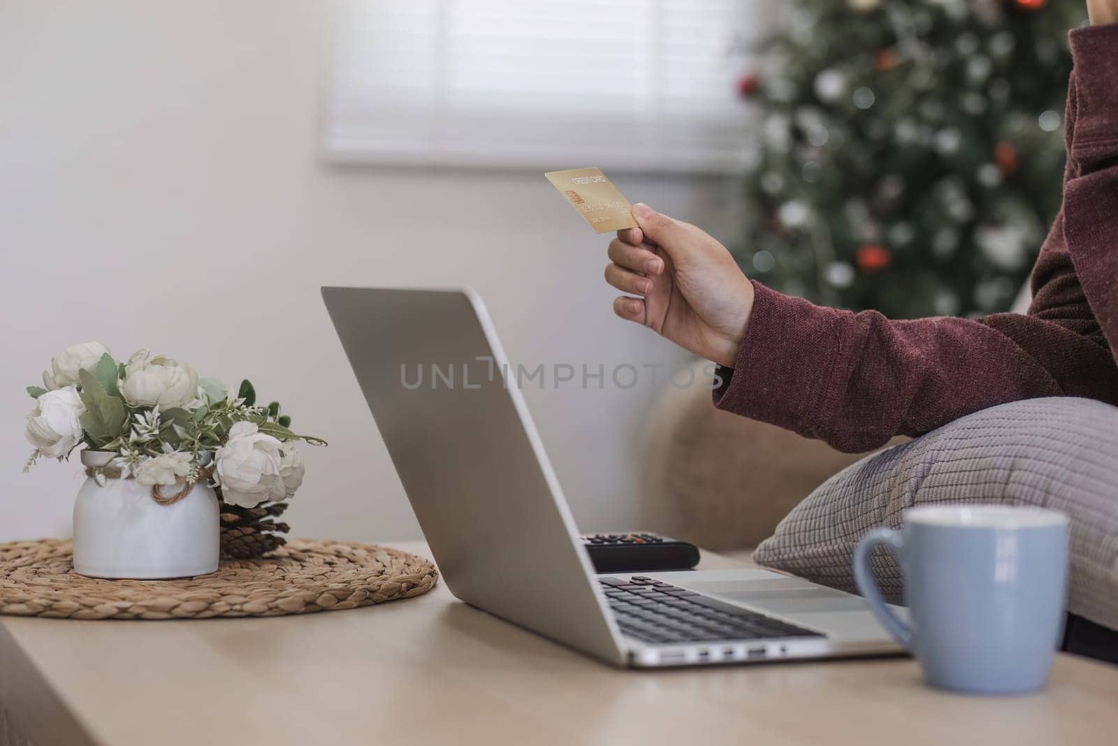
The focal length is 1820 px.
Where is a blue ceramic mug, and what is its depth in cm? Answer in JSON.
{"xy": [977, 594], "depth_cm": 92.8}
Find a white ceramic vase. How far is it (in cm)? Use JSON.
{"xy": [142, 529], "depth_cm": 122.9}
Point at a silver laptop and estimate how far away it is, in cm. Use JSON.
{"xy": [532, 516], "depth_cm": 100.6}
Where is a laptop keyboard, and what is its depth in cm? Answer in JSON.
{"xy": [687, 614], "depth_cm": 108.6}
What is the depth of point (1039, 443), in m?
1.14
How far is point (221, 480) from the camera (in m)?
1.26
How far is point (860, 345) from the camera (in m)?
1.29
